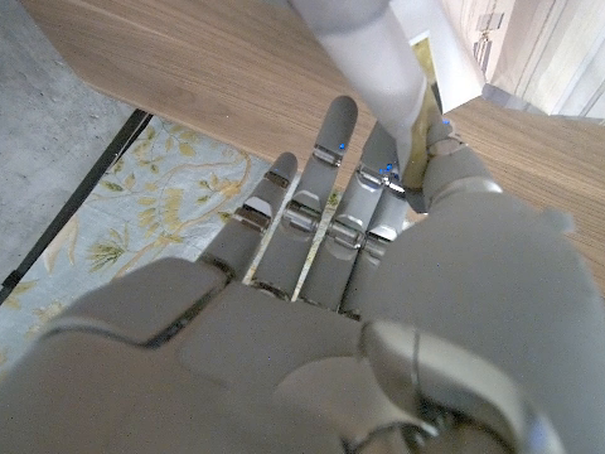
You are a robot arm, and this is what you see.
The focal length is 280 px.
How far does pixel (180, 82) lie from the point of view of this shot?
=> 0.469 m
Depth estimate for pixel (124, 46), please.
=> 0.465 m
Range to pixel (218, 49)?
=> 0.382 m
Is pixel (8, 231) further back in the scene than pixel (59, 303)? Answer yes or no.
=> yes
